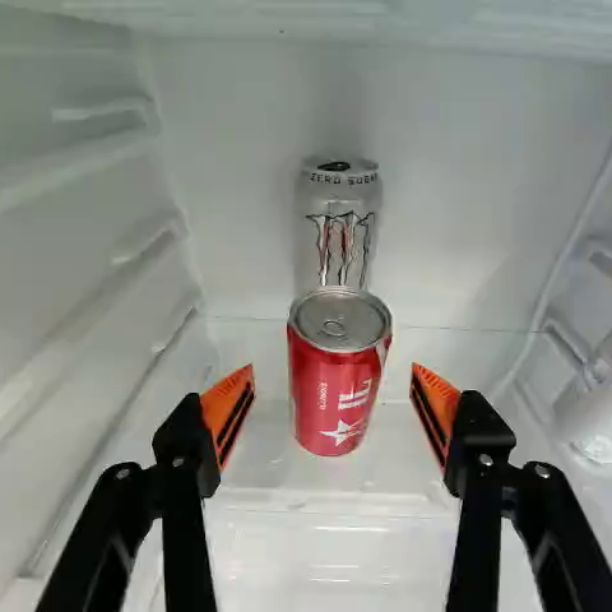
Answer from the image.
Query: What's the distance to the silver can located at (338, 190) from the camera position?
Result: 19.7 cm.
Query: What's the length of the vector from the red can located at (338, 330) to the fridge located at (109, 152)?
Result: 18.8 cm.
Query: How much length does the red can located at (338, 330) have?
Result: 10.5 cm.
Query: width of the red can located at (338, 330)?
Result: 4.8 cm.
Query: In terms of distance to the camera, which is greater: the fridge located at (109, 152) or the red can located at (338, 330)?
Result: The fridge.
